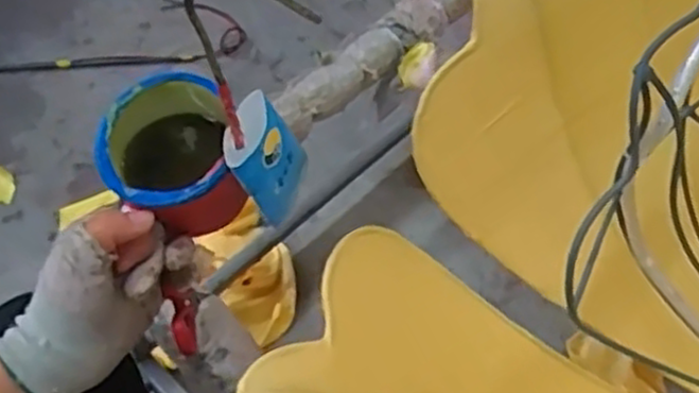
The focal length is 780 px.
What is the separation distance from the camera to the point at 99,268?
0.43m

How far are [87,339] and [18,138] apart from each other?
28.62 inches

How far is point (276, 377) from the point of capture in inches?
15.87

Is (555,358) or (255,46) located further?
(255,46)

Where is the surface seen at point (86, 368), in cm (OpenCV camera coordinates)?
(-15.1, 9.8, 44.5)

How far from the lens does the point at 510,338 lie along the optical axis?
22.25 inches

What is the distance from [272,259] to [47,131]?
15.37 inches

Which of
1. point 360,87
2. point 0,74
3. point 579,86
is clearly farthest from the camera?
point 0,74

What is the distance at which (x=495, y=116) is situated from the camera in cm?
53.1

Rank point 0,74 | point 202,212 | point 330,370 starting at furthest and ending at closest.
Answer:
point 0,74
point 202,212
point 330,370

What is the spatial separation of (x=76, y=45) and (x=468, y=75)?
84.8 cm

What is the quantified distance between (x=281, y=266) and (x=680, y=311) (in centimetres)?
57.1

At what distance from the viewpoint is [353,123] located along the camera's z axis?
35.13 inches

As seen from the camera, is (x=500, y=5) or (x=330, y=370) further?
(x=500, y=5)

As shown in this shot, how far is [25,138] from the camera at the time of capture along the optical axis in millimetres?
1076

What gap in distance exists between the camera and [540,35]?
52.3 centimetres

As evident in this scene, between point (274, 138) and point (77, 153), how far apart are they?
73.8 cm

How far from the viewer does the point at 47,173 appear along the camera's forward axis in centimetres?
106.9

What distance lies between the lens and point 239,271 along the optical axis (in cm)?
93.0

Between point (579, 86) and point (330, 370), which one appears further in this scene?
point (579, 86)

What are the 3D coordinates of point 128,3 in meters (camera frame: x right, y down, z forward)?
(-0.348, -0.303, 1.196)

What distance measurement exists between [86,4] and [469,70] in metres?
0.88

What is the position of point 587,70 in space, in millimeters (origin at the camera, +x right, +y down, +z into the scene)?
(163, -87, 550)
